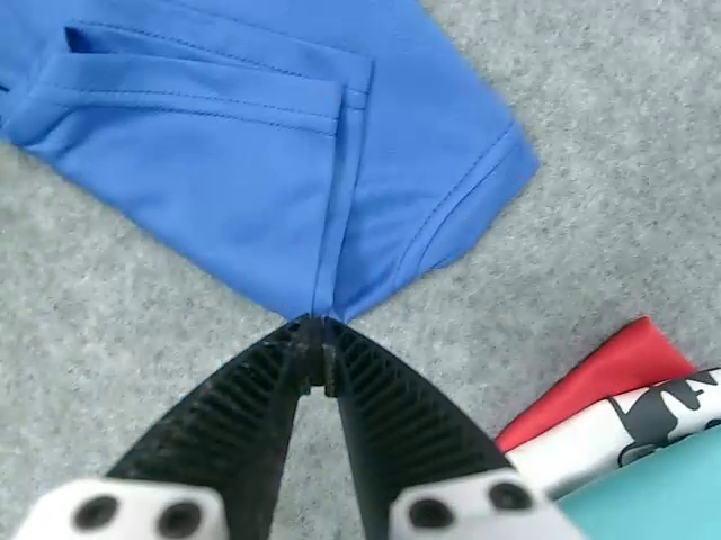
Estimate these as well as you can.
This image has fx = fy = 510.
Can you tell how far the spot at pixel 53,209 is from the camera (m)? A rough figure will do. 0.21 m
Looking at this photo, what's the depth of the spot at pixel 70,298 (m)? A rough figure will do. 0.22 m
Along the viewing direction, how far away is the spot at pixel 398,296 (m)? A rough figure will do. 0.23 m
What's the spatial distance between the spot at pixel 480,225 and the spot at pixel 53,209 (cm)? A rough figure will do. 17 cm
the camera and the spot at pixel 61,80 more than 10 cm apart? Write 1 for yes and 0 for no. 1
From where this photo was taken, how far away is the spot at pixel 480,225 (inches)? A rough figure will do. 8 in
